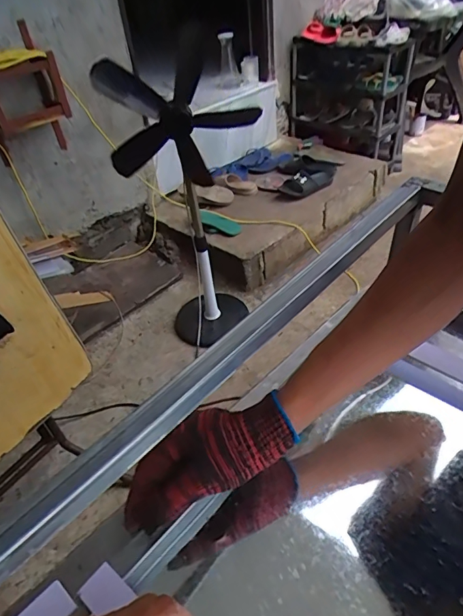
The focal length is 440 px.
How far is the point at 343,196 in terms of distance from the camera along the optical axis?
6.393 ft

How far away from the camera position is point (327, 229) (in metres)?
1.954

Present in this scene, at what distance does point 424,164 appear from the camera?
2.525 meters

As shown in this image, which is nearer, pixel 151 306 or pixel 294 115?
pixel 151 306

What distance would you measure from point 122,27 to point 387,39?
1.054 m

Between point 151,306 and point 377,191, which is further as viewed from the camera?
point 377,191

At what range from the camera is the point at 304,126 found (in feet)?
7.857

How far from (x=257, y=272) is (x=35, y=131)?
909 mm

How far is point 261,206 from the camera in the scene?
6.179 ft

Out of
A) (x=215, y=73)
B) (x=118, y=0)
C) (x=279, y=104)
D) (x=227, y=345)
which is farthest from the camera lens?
(x=279, y=104)

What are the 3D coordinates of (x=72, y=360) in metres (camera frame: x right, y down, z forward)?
(-0.345, 0.114, 0.962)

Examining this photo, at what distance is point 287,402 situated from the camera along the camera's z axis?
0.368 metres

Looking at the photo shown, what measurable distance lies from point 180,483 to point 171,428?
0.074 metres

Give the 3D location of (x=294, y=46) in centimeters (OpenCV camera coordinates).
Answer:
(30.3, -126.0, 213.6)

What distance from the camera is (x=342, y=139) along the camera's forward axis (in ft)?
8.229

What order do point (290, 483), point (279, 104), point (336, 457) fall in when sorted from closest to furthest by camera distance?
point (290, 483), point (336, 457), point (279, 104)

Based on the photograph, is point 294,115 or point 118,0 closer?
point 118,0

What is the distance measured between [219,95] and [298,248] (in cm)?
85.0

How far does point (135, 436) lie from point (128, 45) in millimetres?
1760

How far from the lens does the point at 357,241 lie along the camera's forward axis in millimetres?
408

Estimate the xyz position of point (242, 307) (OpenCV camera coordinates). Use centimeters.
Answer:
(4.3, -0.1, 170.2)

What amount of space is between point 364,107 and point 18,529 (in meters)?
2.523

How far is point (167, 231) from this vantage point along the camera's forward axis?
197.3cm
